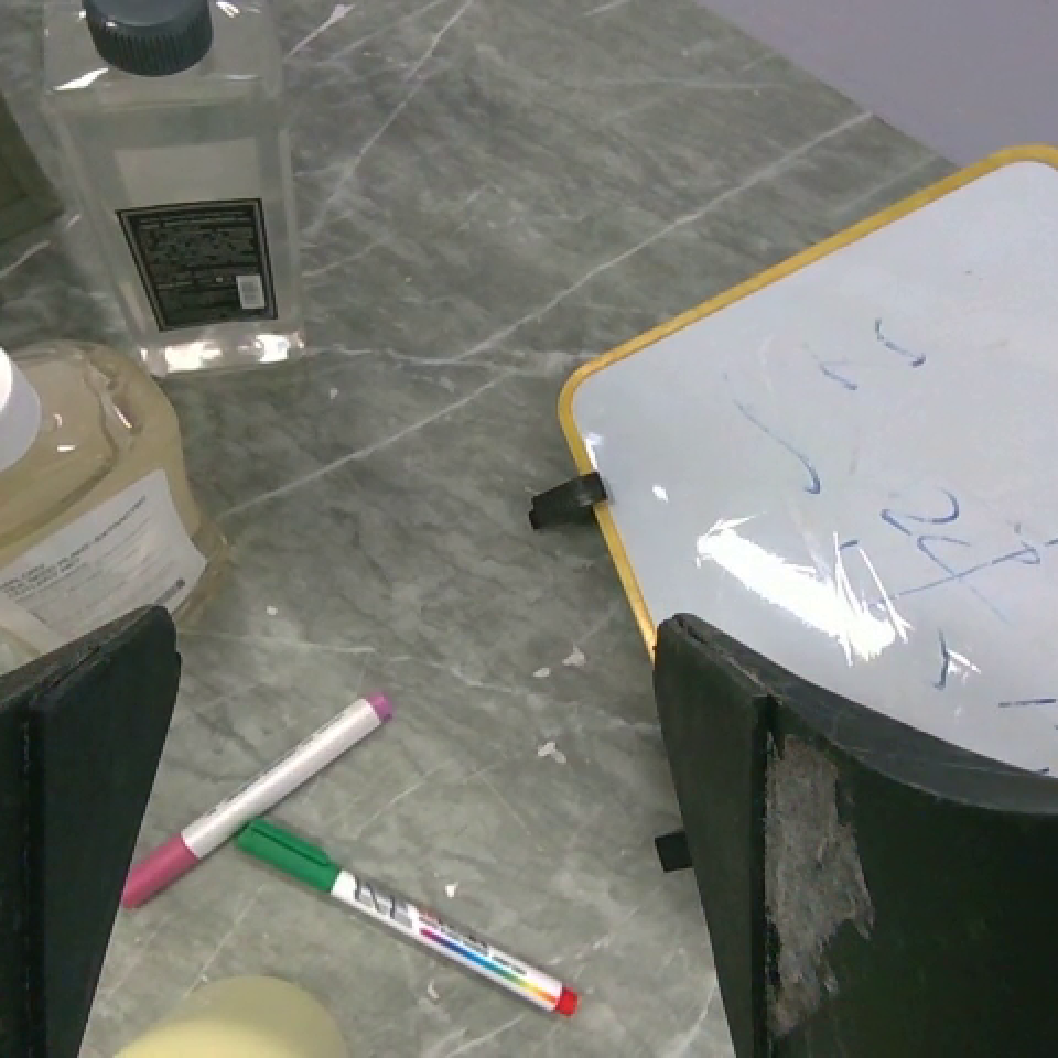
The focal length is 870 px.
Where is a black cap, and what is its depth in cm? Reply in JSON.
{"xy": [150, 38], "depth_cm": 24.6}
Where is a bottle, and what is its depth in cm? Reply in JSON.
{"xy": [164, 111], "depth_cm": 26.4}
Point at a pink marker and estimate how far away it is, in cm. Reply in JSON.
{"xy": [184, 849], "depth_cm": 32.3}
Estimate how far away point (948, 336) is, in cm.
32.1
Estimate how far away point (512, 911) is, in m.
0.336
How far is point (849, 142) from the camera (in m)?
0.503
